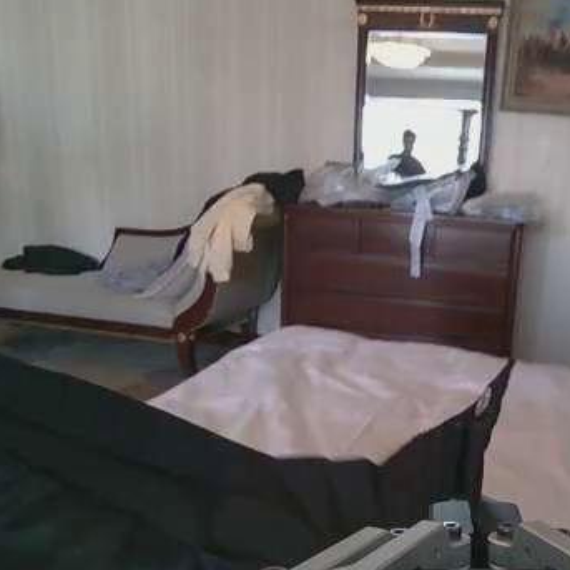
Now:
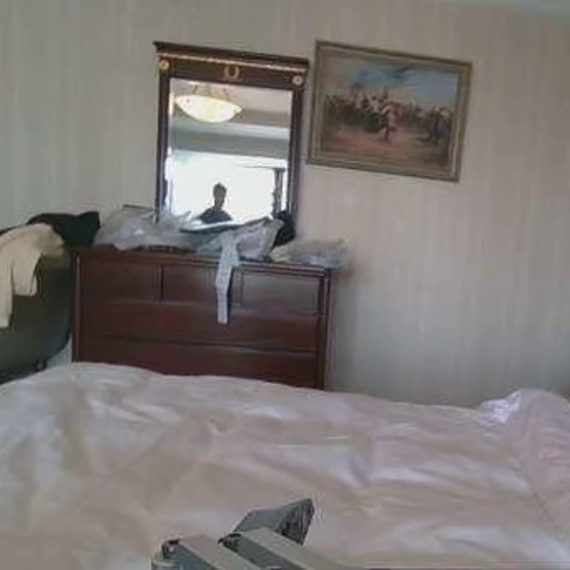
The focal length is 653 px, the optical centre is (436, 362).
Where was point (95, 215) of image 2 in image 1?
[300, 172]
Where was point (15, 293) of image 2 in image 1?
[235, 249]
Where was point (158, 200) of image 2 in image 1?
[356, 155]
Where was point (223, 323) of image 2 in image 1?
[416, 277]
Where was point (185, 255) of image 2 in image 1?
[381, 210]
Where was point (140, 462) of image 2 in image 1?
[359, 443]
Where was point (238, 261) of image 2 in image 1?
[431, 216]
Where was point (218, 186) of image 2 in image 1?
[408, 133]
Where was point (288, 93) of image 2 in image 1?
[482, 36]
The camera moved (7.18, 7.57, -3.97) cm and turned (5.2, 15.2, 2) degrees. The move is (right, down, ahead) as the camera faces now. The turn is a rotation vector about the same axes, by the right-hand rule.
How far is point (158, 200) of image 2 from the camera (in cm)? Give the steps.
Match in image 1: (356, 155)
Lens distortion: small
Without the rotation = (356, 155) rotated by (-5.2, -15.2, -2) degrees = (167, 213)
Disparity in y = 213 − 200 = 13 px
Pixels from centre = 213 − 362 = -149 px
Depth = (focal length × move down − pixels from centre × move ahead) / disparity = (653 × 7.57 − (-149) × (-3.97)) / 13 = (4943.21 − 591.53) / 13 = 4351.68 / 13 = 334.7 cm
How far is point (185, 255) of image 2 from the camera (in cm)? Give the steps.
Match in image 1: (381, 210)
Lens distortion: small
Without the rotation = (381, 210) rotated by (-5.2, -15.2, -2) degrees = (196, 270)
Disparity in y = 270 − 255 = 15 px
Pixels from centre = 270 − 362 = -92 px
Depth = (focal length × move down − pixels from centre × move ahead) / disparity = (653 × 7.57 − (-92) × (-3.97)) / 15 = (4943.21 − 365.24) / 15 = 4577.97 / 15 = 305.2 cm
